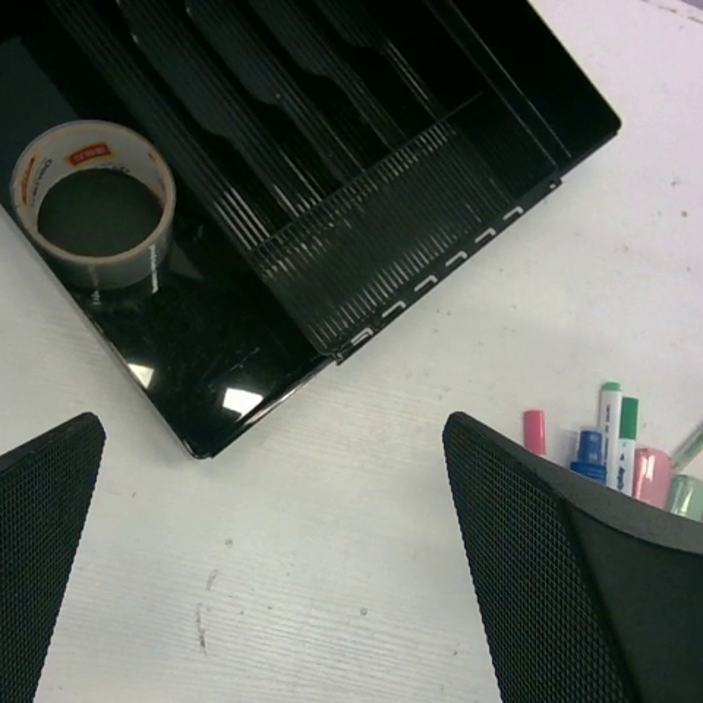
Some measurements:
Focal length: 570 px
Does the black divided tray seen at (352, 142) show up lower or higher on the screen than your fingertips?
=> higher
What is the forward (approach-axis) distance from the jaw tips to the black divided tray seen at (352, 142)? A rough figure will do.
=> 28 cm
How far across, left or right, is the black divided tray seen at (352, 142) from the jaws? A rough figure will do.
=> 5 cm to the right
